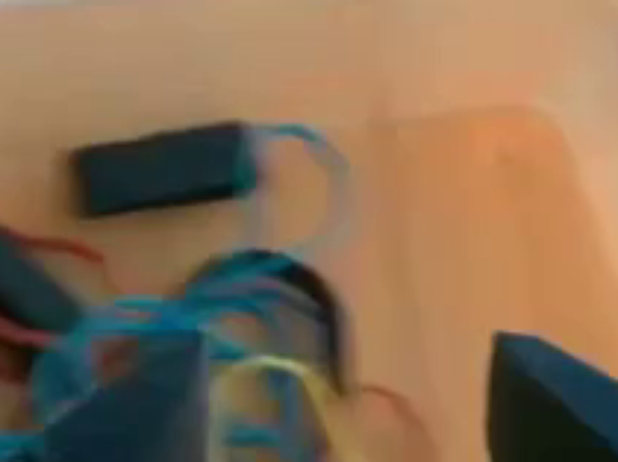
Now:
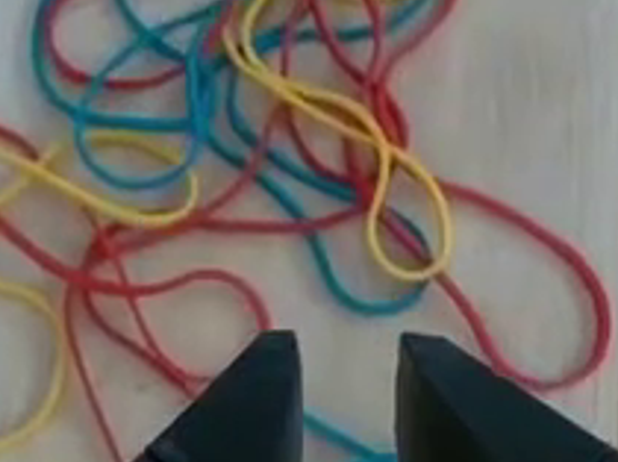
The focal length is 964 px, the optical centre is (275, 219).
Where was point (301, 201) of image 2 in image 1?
out of view
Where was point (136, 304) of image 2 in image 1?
out of view
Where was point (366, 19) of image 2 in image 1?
out of view
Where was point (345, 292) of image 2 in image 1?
out of view
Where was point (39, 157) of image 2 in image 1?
out of view
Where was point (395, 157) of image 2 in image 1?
out of view
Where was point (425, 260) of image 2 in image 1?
out of view
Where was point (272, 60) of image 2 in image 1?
out of view
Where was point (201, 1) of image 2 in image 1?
out of view
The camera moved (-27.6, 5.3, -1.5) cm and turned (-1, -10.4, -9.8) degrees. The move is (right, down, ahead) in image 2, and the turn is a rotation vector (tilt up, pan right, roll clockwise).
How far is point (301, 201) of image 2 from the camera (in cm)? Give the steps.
Match in image 1: out of view, so can't triangulate
Depth ≈ 23.3 cm
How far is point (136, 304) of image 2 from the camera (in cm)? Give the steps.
Match in image 1: out of view, so can't triangulate
Depth ≈ 21.9 cm
